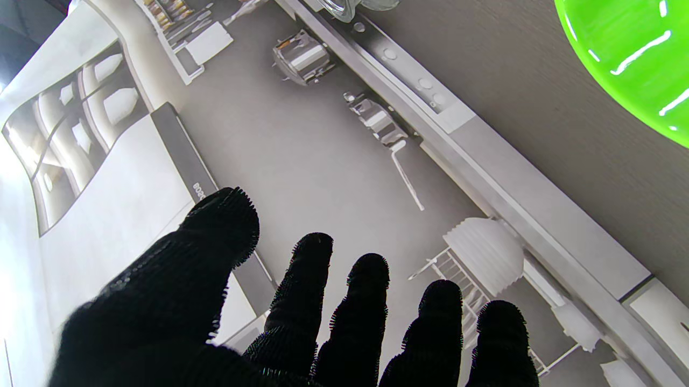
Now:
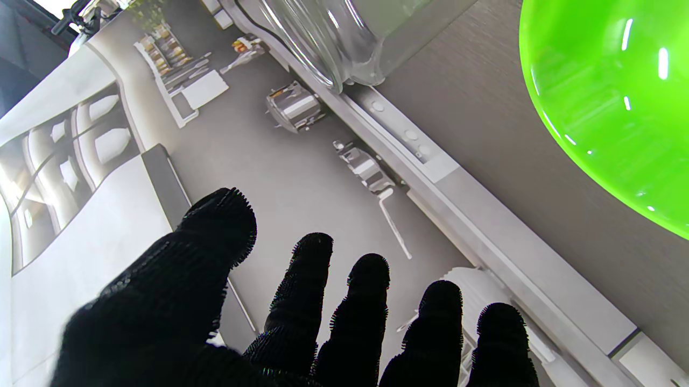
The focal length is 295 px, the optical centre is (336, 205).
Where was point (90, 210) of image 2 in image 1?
[105, 172]
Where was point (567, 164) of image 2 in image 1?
[592, 101]
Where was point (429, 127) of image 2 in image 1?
[444, 74]
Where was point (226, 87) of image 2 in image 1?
[230, 40]
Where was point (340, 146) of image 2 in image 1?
[351, 98]
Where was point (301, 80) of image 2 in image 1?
[308, 28]
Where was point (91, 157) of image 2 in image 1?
[102, 119]
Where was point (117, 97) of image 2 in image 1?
[121, 55]
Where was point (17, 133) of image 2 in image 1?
[24, 100]
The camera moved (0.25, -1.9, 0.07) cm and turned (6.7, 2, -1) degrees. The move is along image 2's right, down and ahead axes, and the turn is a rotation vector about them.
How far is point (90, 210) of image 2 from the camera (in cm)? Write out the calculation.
Same point in image 1: (105, 172)
Lens distortion: small
With the camera's turn undone = (105, 172) rotated by (-6.7, -2, 1) degrees = (90, 202)
Parallax in y = 202 - 210 = -8 px, too small to triangulate
Estimated depth ≈ 62.2 cm
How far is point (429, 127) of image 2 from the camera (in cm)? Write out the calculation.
Same point in image 1: (444, 74)
Lens distortion: small
With the camera's turn undone = (444, 74) rotated by (-6.7, -2, 1) degrees = (430, 116)
Parallax in y = 116 - 127 = -11 px
Pixels from centre = 116 - 205 = -89 px
Depth = (focal length × move down - pixels from centre × move ahead) / parallax = (295 × (-1.9) - (-89) × 0.07) / (-11) = (-560.5 - (-6.23)) / (-11) = -554.27 / (-11) = 50.4 cm
